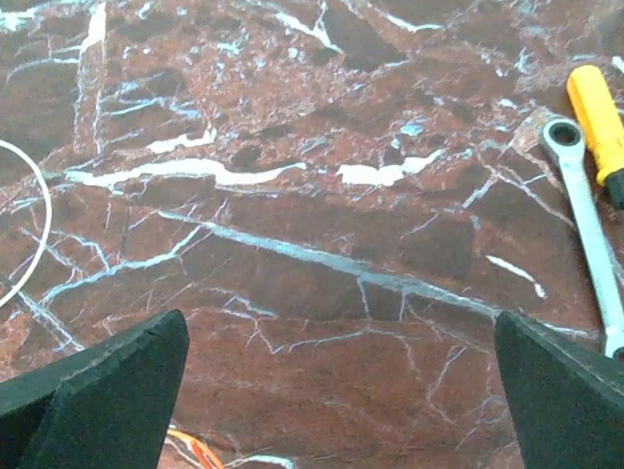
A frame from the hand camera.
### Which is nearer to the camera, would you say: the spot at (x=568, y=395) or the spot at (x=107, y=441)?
the spot at (x=568, y=395)

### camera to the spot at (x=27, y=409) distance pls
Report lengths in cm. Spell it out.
eight centimetres

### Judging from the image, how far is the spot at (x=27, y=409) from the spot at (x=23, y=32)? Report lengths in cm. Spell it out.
thirty-three centimetres

